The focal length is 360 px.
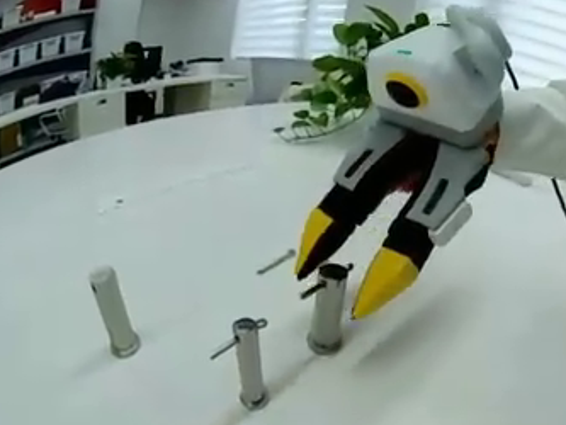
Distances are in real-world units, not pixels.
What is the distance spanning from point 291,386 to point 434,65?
21.1 centimetres

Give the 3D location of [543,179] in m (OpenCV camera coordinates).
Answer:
(0.715, -0.133, 0.827)

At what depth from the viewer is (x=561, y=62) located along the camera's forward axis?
1.661 metres

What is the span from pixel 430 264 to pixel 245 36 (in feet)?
13.457

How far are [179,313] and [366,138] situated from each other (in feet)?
0.651

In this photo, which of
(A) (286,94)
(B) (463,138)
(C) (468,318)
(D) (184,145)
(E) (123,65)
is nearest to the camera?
(B) (463,138)

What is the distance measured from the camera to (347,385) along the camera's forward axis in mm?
216

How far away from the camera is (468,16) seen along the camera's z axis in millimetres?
165

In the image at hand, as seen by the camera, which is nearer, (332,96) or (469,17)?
(469,17)

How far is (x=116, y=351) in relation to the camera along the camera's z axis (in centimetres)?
23.7

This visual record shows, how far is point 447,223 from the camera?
19.7 centimetres

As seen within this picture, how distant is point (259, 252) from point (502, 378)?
0.845ft

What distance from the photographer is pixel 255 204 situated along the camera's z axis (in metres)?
0.480

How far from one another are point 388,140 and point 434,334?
0.158m

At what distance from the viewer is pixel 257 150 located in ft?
2.425

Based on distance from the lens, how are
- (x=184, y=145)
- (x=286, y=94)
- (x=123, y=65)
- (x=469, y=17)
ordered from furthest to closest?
(x=123, y=65), (x=286, y=94), (x=184, y=145), (x=469, y=17)

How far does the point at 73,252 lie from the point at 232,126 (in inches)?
25.74

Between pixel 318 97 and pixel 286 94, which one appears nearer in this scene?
pixel 318 97

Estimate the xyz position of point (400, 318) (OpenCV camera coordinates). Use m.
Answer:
(0.097, 0.088, 0.278)

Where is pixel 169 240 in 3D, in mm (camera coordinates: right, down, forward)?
(-129, 26, 391)

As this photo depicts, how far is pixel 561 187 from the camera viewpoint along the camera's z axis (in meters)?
0.788

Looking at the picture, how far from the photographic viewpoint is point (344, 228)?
0.790ft

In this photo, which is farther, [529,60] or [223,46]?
[223,46]
